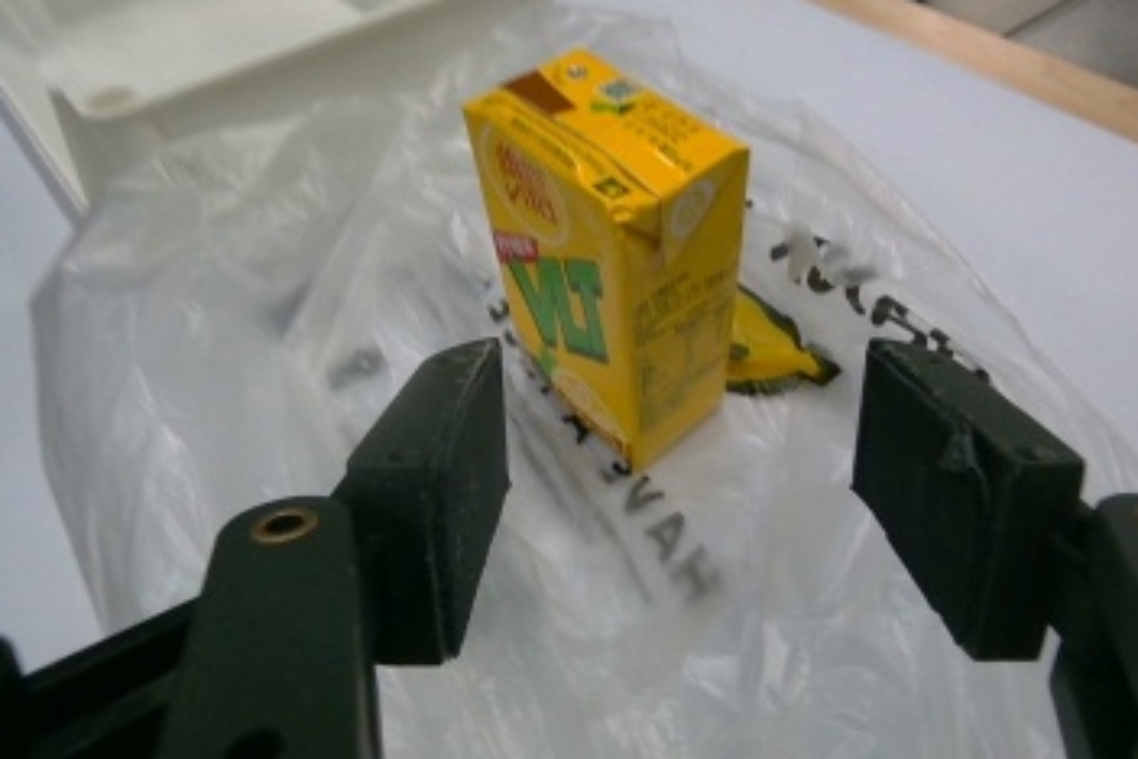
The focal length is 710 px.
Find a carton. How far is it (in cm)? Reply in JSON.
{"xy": [607, 225], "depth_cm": 15.4}
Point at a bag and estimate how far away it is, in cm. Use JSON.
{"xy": [202, 355], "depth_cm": 19.1}
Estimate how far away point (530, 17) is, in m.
0.308
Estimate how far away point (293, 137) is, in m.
0.248
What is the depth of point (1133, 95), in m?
0.408
